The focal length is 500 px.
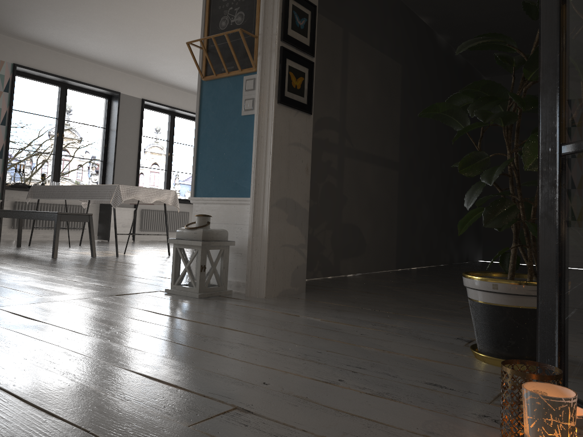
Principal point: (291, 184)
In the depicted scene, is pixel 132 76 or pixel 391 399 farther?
pixel 132 76

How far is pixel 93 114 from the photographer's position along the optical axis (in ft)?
140

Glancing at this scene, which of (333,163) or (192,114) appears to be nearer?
(333,163)

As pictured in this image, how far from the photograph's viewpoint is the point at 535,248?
5.95 feet

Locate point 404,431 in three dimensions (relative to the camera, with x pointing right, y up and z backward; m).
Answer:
(0.25, -0.55, -1.12)

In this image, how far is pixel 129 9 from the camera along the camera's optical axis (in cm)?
623

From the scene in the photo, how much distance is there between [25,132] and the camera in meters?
38.0

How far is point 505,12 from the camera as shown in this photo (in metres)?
5.83

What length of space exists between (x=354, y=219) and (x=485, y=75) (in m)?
4.80

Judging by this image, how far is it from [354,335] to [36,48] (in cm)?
755

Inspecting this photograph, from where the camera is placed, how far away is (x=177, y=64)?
8341 mm

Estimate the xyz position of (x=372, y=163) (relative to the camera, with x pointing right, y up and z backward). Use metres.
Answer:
(0.81, 0.21, -5.04)

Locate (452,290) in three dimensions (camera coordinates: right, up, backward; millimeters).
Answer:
(1227, -809, -3830)

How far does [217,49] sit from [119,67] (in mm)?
6080

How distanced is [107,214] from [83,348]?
24.6 feet

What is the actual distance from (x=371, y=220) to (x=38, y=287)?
3.07m

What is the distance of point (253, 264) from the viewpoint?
119 inches

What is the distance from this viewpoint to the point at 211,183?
3.36 m

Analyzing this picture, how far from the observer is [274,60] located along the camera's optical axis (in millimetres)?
3095

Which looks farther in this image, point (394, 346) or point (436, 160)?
point (436, 160)

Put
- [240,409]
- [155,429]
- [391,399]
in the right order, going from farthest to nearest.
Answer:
[391,399] → [240,409] → [155,429]

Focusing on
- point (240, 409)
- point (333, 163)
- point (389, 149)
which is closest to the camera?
point (240, 409)

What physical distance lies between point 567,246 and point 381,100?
13.6ft
